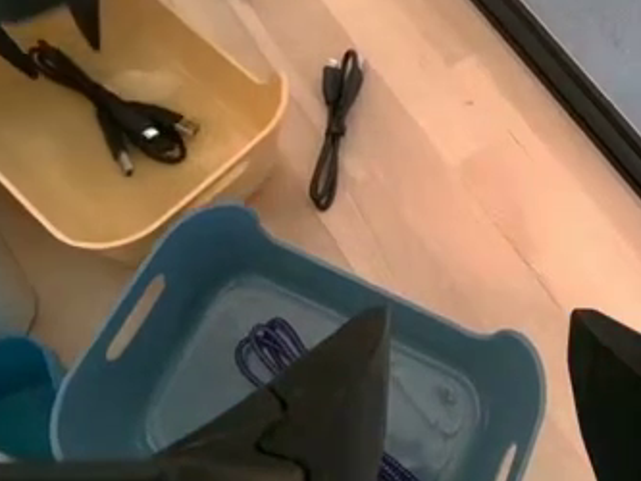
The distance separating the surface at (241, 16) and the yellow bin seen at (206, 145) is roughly 0.109 m.
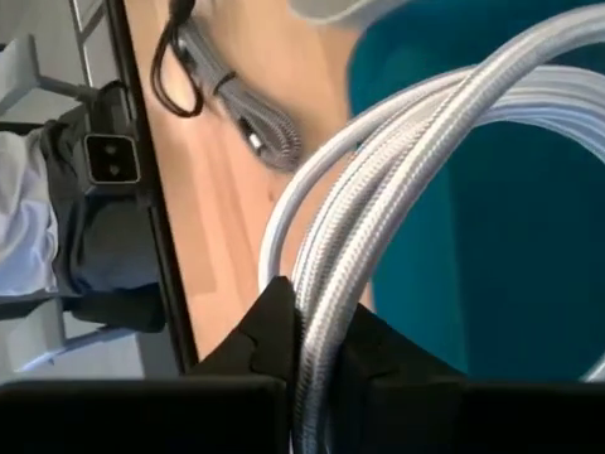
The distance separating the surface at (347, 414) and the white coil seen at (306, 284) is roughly 0.026 m.
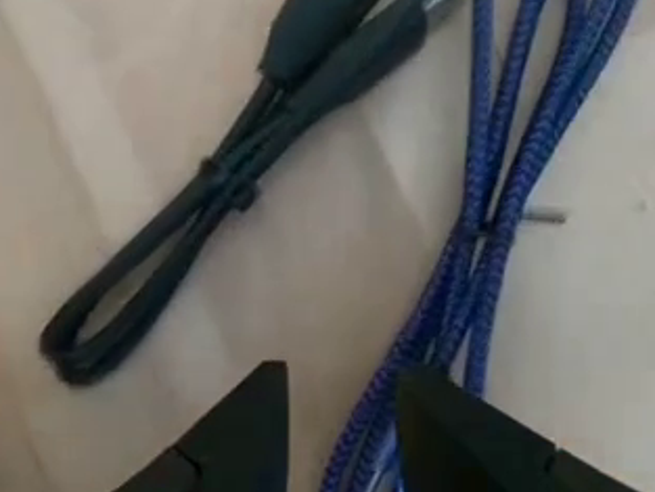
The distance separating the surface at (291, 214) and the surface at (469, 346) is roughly 0.046 m.
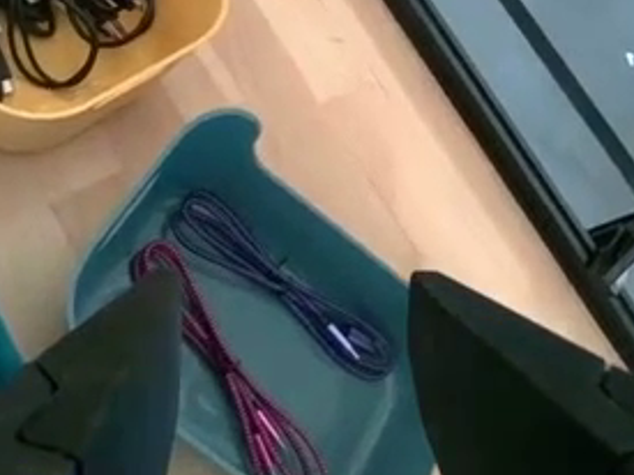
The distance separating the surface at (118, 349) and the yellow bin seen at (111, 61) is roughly 0.370 m.
